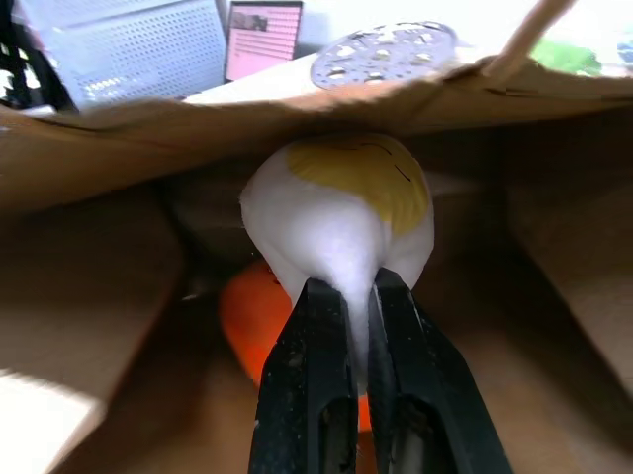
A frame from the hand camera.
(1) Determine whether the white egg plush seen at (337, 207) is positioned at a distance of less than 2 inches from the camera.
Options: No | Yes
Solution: No
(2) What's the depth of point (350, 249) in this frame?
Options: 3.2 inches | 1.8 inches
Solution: 3.2 inches
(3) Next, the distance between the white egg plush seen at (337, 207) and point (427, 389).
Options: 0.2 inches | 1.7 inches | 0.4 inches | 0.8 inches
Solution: 1.7 inches
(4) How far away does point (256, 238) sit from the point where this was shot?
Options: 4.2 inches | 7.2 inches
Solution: 4.2 inches
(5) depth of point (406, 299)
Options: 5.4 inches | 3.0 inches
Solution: 3.0 inches
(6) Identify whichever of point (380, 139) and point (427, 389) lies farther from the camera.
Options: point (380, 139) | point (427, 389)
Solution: point (380, 139)
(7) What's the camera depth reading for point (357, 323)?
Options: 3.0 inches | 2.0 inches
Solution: 3.0 inches
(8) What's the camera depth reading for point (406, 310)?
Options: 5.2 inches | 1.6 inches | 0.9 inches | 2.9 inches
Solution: 2.9 inches
